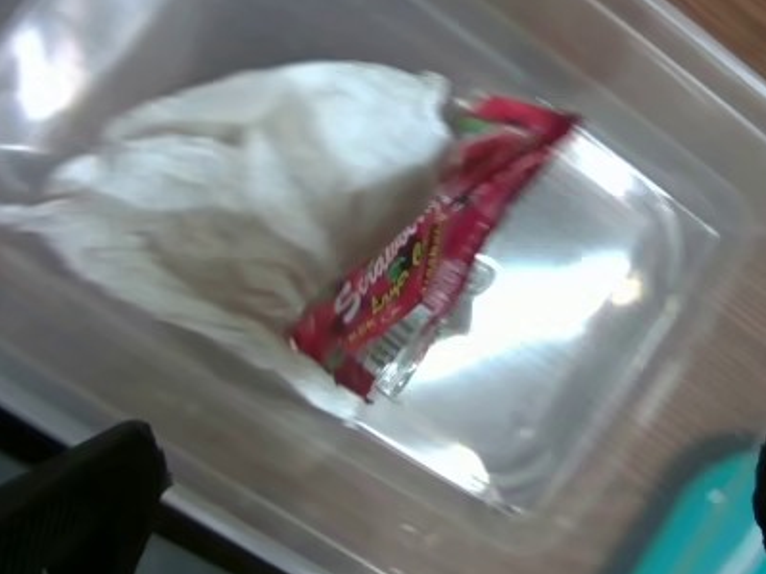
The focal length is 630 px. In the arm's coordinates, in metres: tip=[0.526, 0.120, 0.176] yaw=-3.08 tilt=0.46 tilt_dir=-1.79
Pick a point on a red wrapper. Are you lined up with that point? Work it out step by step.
Red wrapper: pixel (367, 331)
Spot straight below the gripper: (406, 319)
Offset right in the picture ≈ -0.014 m
Offset up in the picture ≈ -0.004 m
Picture right, in the arm's axes = (cos(yaw), sin(yaw)) = (cos(-3.08), sin(-3.08)) = (-0.998, -0.062)
Picture up, in the arm's axes = (-sin(yaw), cos(yaw)) = (0.062, -0.998)
Move = offset right × picture right + offset up × picture up = -0.014 × (-0.998, -0.062) + (-0.004) × (0.062, -0.998) = (0.014, 0.005) m
Target = tip + move = (0.526, 0.120) + (0.014, 0.005) = (0.540, 0.125) m
Distance to move = √(0.014² + 0.005²) = 0.015 m
Lined up (within 0.02 m)? 0.015 < 0.02, so yes
